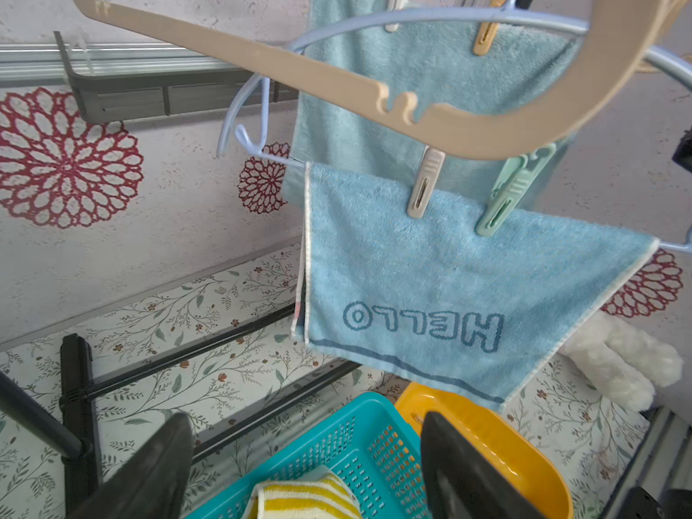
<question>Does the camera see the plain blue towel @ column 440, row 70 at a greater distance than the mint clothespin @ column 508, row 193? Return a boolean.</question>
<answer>true</answer>
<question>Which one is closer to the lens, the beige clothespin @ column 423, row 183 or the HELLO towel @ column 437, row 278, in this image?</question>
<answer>the beige clothespin</answer>
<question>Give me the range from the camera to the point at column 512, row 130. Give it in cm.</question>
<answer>12.4 centimeters</answer>
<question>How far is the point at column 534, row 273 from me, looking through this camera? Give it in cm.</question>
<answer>28.6 centimeters</answer>
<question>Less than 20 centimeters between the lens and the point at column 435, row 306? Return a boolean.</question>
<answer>false</answer>
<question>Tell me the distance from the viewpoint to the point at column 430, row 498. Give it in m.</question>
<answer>0.086 meters</answer>
